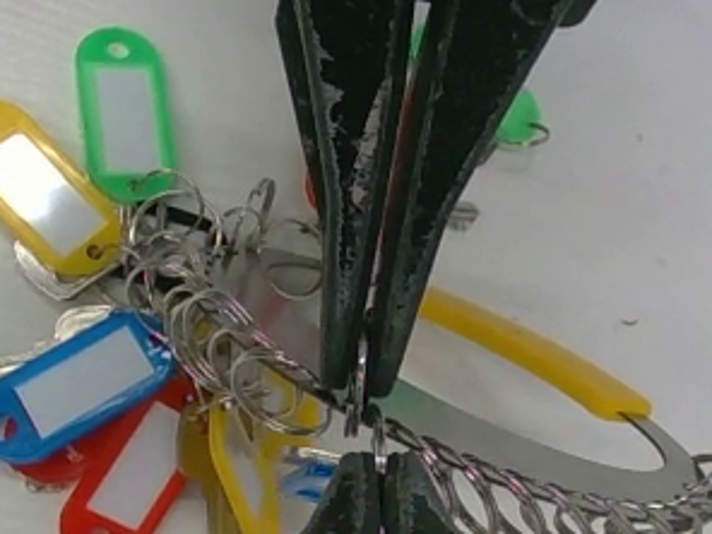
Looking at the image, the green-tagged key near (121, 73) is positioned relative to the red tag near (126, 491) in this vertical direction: up.
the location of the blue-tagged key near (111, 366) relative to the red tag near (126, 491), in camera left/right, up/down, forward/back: 0.001 m left, 0.030 m up and 0.008 m back
